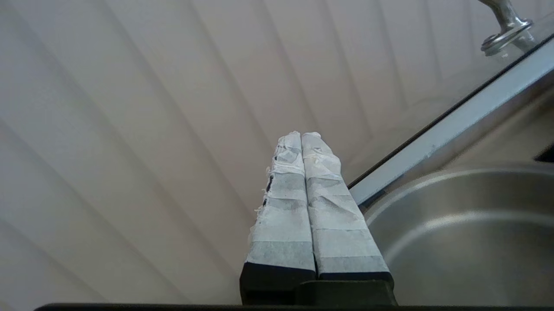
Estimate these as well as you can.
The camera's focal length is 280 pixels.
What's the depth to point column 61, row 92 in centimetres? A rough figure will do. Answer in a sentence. Point column 61, row 92 has a depth from the camera of 28cm.
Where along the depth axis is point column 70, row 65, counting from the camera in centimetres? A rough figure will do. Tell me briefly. The scene depth at point column 70, row 65 is 27cm.
